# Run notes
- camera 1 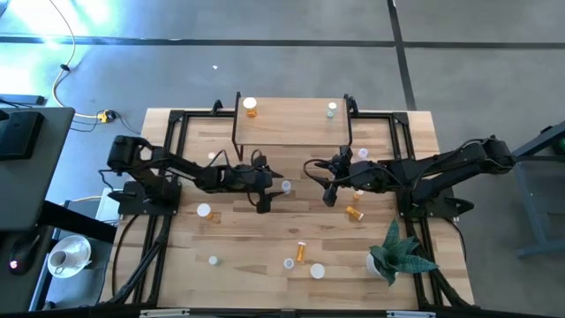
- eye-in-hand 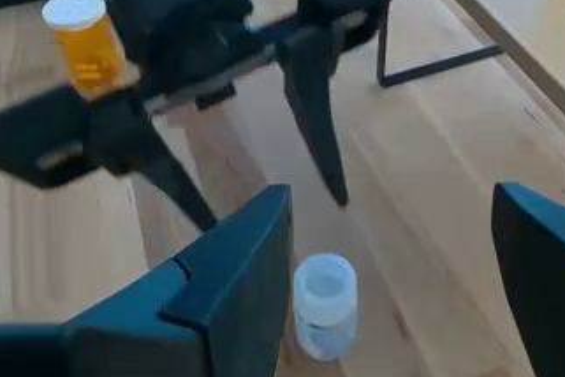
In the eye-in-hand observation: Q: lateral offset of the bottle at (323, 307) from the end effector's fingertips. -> Left by 0.9 inches
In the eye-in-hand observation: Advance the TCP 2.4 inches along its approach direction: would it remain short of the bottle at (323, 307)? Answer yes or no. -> Yes
